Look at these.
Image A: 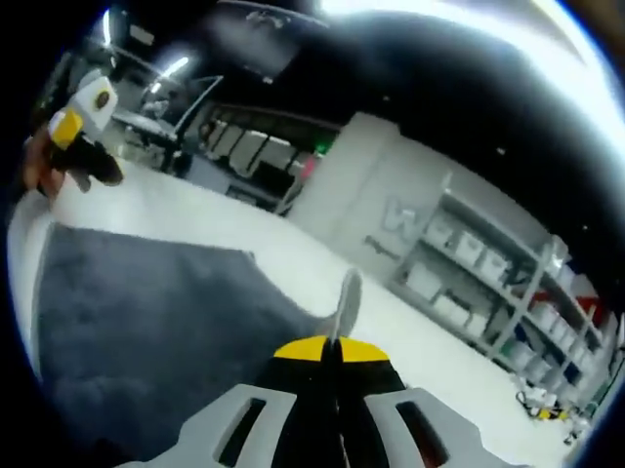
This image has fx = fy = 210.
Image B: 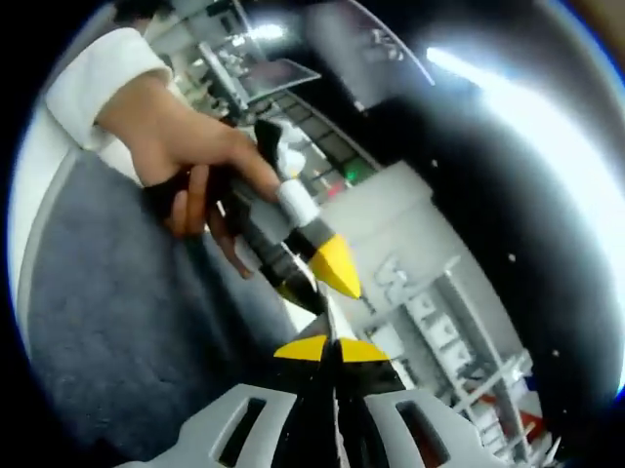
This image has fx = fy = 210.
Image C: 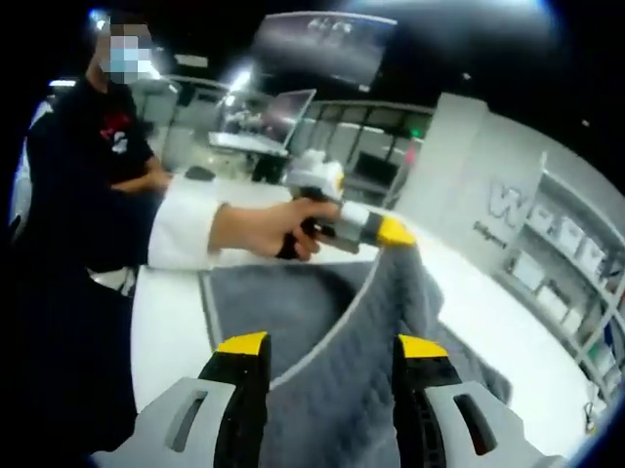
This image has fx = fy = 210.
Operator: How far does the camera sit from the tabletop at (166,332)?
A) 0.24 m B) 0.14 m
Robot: B)
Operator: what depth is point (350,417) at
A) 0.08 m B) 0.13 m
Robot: B)
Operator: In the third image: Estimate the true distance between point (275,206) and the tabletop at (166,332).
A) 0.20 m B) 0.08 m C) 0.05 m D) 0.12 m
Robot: A)
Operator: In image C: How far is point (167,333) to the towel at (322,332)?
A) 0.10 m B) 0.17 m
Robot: B)
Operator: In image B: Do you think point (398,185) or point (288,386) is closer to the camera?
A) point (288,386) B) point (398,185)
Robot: A)
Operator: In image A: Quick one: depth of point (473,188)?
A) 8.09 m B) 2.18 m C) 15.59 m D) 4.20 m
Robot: B)
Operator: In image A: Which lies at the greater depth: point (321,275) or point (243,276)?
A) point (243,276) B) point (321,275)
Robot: B)
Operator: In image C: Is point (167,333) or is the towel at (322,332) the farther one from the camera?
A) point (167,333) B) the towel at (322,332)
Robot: B)
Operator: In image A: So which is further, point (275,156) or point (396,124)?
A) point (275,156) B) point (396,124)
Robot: A)
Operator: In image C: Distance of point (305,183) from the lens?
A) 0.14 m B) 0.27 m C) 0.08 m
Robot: B)
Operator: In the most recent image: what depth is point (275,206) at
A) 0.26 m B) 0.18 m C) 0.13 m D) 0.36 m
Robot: A)
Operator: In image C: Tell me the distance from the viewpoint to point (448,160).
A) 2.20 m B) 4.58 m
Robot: A)
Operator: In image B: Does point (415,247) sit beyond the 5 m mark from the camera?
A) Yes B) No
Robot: B)
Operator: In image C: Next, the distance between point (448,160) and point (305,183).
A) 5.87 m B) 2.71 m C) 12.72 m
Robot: B)
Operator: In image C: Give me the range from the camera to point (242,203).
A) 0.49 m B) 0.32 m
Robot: A)
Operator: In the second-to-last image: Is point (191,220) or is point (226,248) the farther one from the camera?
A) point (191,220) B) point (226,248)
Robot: B)
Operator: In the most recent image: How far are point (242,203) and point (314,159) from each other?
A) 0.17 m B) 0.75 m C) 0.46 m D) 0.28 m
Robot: D)
